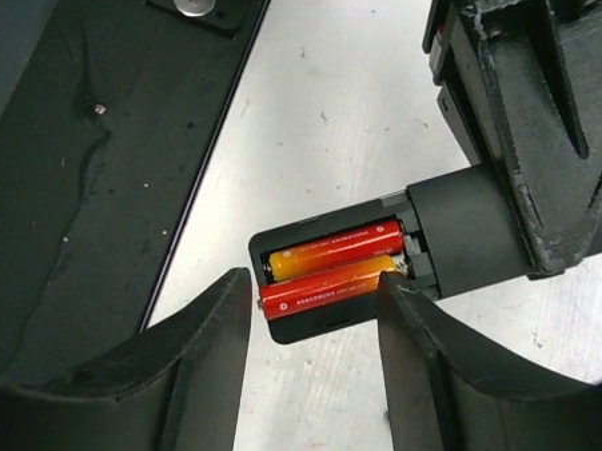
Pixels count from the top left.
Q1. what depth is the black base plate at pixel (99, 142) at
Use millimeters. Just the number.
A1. 358

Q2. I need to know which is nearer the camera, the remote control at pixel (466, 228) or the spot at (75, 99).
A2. remote control at pixel (466, 228)

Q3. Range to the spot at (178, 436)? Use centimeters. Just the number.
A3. 7.5

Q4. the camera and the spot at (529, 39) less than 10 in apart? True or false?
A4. True

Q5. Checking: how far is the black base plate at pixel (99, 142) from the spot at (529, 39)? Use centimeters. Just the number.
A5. 28.6

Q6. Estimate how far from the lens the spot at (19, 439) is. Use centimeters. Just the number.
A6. 4.2

